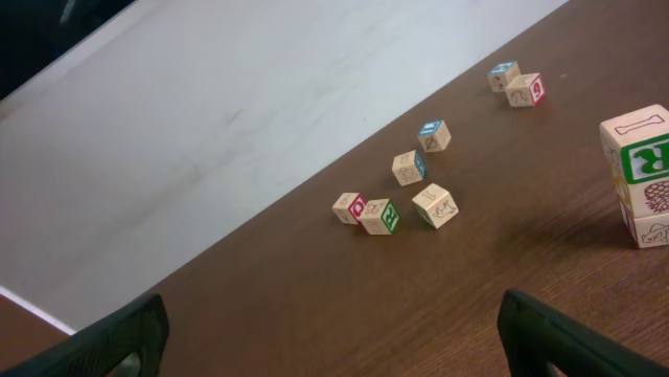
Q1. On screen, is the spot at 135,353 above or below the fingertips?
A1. Below

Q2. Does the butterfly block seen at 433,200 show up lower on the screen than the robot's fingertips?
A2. No

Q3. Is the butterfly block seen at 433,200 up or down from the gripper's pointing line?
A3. Down

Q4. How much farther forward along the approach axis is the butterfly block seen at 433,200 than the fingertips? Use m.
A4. 0.232 meters

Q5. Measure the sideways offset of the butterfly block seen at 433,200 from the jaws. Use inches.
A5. Right by 3.9 inches

